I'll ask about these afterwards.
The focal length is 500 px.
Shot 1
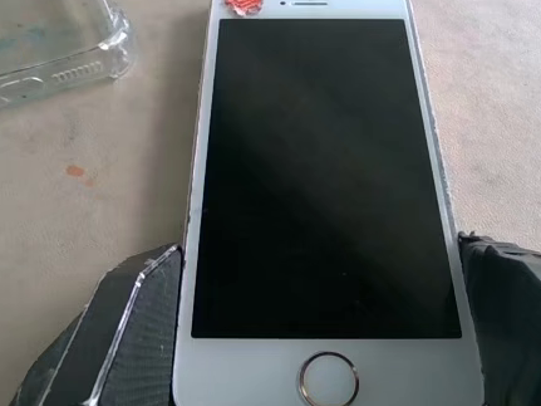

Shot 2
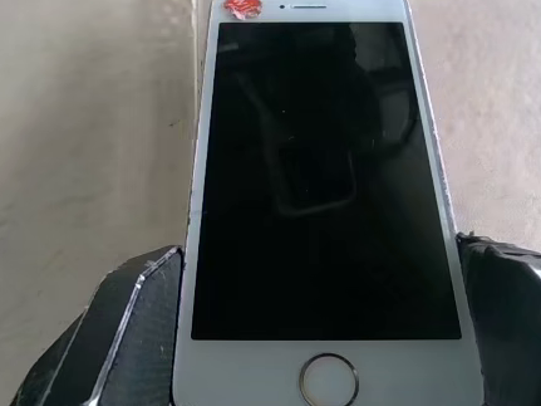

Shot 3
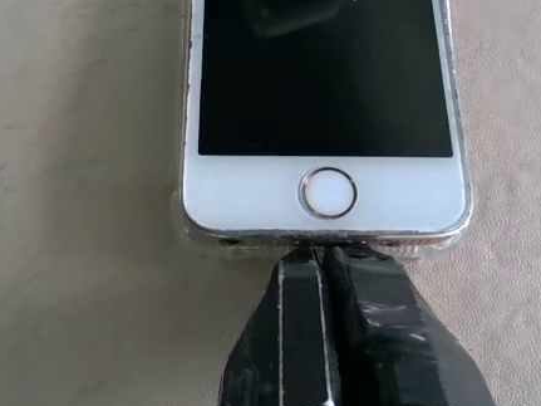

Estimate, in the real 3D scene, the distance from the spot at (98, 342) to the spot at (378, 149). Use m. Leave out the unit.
0.069

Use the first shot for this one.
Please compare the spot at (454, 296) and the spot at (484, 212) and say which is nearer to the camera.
spot at (454, 296)

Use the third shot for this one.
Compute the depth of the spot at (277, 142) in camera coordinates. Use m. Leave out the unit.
0.100

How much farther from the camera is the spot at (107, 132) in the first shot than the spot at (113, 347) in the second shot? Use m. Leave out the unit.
0.060

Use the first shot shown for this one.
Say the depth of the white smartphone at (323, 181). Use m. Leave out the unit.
0.109

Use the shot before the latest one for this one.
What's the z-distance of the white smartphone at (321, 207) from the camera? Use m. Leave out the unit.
0.105

